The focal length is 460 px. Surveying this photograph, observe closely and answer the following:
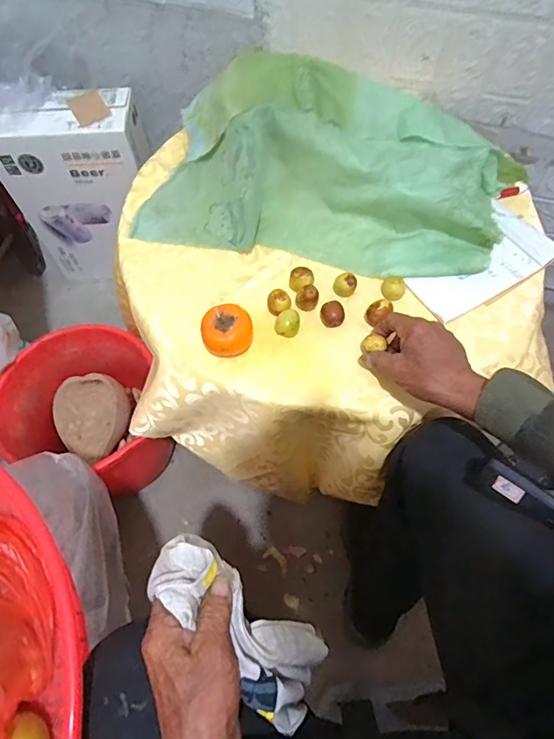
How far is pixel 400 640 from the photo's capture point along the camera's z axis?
78.5cm

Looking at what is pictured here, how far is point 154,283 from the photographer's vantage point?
0.592 metres

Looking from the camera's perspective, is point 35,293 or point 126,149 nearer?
point 126,149

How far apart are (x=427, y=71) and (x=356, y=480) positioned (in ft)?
2.135

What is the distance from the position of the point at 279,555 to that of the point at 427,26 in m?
0.903

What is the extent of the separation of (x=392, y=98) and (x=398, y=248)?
22.4 centimetres

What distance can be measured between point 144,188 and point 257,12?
13.32 inches

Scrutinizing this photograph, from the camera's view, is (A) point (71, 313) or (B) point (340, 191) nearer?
(B) point (340, 191)

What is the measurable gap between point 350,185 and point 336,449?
0.354 metres

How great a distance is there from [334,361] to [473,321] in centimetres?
17.7

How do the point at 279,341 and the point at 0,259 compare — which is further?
the point at 0,259

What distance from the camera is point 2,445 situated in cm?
70.7

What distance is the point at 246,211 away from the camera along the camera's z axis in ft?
1.980

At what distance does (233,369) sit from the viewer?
542 millimetres

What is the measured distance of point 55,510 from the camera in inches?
23.33

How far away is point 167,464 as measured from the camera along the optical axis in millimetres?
933

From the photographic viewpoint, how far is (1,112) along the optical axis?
0.833 m

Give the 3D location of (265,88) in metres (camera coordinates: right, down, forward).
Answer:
(-0.015, -0.381, 0.618)

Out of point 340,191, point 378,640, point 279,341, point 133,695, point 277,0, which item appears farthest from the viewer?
point 378,640

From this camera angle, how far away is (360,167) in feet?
1.919

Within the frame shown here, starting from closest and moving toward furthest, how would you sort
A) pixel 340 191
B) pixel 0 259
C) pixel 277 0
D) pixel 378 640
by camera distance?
pixel 340 191 → pixel 277 0 → pixel 378 640 → pixel 0 259

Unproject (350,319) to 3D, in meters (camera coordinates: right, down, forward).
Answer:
(0.092, -0.063, 0.568)

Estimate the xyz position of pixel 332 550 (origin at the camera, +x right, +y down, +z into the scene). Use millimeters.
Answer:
(104, 338, 848)
